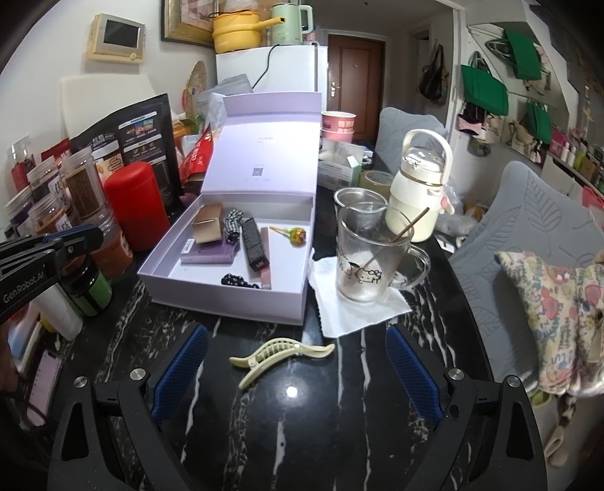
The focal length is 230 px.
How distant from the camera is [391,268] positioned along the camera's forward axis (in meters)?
0.244

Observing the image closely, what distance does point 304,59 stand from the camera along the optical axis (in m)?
0.740

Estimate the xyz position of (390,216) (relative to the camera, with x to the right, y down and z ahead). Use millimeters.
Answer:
(116, -51, 268)

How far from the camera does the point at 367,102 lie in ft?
9.952

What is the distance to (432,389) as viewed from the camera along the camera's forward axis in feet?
0.203

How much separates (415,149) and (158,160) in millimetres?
487

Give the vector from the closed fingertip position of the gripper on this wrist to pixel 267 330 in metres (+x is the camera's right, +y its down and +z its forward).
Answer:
(-0.036, 0.050, 0.139)

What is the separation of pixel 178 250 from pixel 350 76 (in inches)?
152.33

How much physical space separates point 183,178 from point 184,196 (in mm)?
43

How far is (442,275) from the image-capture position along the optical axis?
1.080ft

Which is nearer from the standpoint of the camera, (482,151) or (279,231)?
(279,231)

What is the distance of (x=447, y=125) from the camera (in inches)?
52.97

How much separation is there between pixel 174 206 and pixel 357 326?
0.453 meters

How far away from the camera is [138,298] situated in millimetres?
295

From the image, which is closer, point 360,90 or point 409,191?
point 409,191

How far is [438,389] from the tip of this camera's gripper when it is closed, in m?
0.085

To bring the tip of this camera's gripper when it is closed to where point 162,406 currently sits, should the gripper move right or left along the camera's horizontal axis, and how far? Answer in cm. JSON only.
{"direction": "left", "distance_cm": 4.9}

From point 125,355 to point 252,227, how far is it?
10.91 inches

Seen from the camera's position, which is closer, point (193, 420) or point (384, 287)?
point (193, 420)

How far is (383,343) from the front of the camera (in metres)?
0.250

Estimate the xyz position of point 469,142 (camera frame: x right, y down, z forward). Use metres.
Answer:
(1.436, -0.956, 1.359)

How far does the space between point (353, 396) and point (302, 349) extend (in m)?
0.076

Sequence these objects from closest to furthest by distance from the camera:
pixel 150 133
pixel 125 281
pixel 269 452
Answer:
pixel 269 452 < pixel 125 281 < pixel 150 133

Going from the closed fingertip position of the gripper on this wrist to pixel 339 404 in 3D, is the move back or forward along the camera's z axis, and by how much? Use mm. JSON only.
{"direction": "forward", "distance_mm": 70}

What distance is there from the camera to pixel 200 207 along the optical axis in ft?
1.363

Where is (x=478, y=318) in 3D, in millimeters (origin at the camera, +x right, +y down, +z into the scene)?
(384, 127, 368)

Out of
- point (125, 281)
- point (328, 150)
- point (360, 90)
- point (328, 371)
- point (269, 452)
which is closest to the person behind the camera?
point (269, 452)
